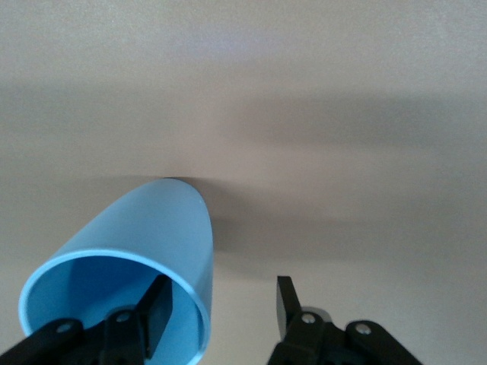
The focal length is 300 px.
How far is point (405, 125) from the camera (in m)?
0.190
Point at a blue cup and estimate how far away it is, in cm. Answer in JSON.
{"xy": [154, 232], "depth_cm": 13.0}
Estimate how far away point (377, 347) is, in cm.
9.5
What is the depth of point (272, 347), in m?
0.274
